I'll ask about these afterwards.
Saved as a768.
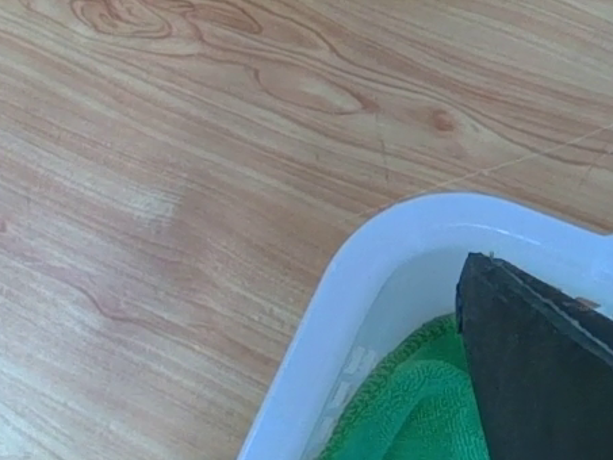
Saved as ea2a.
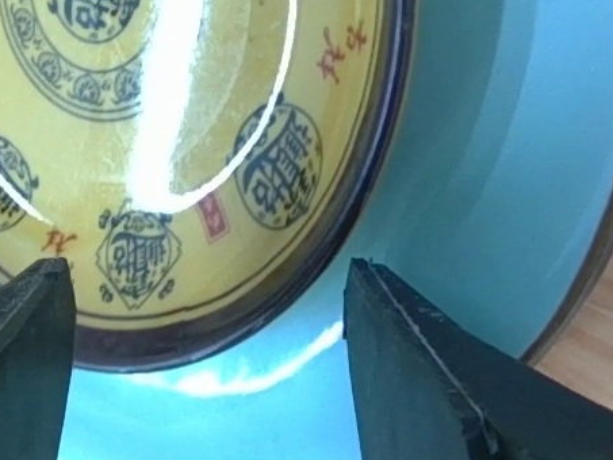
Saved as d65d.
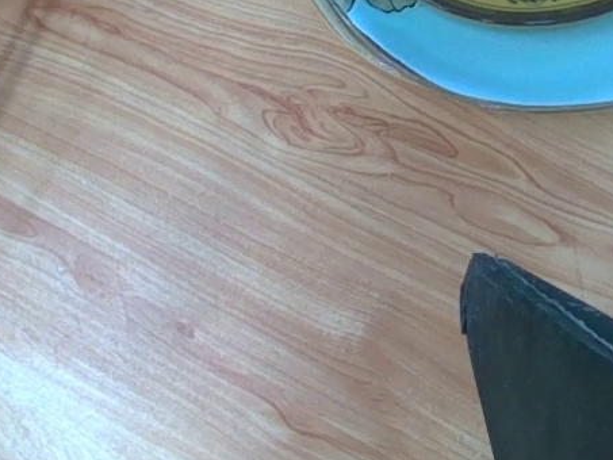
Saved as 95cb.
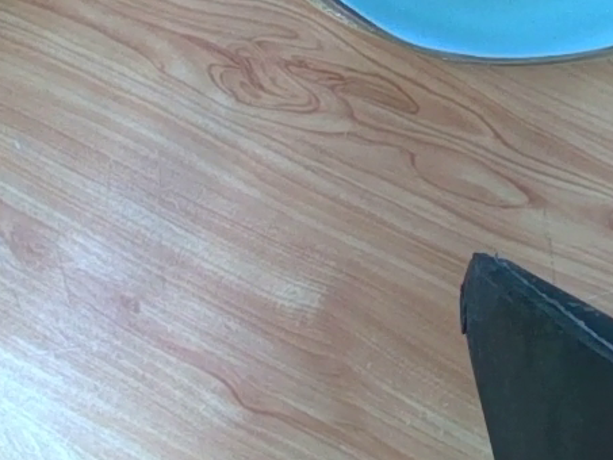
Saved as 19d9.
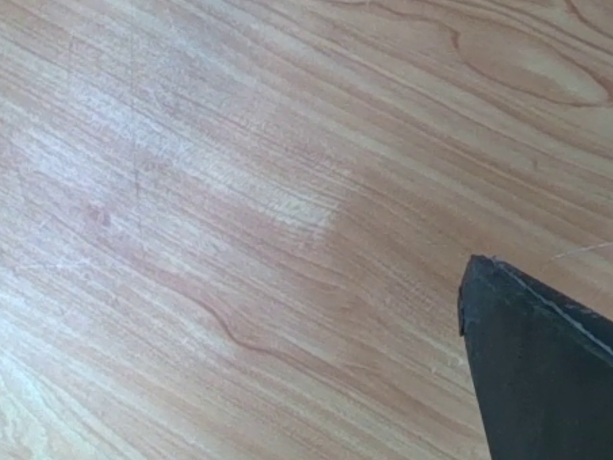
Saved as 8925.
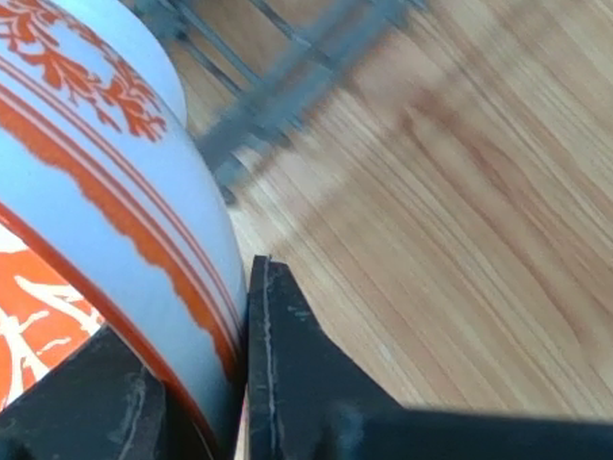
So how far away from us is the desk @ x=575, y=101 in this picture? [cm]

30.9

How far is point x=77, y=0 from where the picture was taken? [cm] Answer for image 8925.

13.2

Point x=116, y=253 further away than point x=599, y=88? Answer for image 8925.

No.

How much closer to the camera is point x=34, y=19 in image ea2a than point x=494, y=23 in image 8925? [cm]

13.6

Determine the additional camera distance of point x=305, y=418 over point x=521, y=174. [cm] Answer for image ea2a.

3.2

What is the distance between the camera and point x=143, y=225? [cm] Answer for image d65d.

37.9

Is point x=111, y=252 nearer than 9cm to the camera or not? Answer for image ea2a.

No.

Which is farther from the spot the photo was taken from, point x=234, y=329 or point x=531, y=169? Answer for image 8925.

point x=531, y=169

